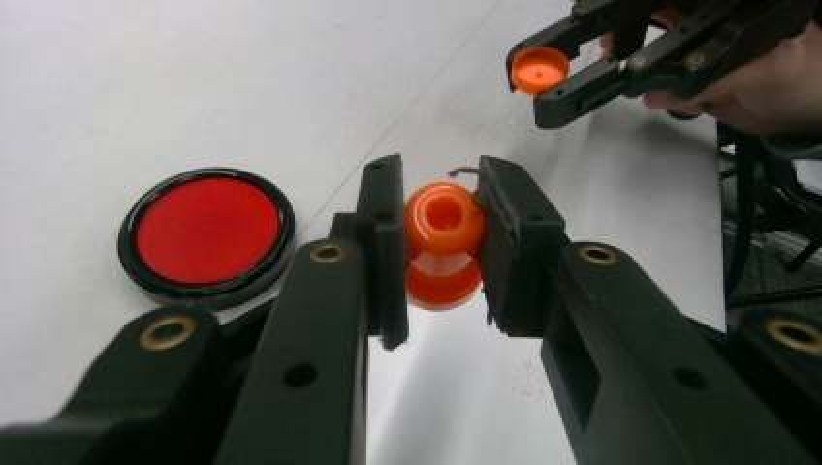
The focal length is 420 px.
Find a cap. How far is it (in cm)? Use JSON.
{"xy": [541, 66], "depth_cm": 20.6}
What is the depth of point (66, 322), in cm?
15.5
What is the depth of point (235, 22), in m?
0.29
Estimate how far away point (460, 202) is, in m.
0.10
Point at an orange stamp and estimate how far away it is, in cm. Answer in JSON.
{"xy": [442, 241], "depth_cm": 9.7}
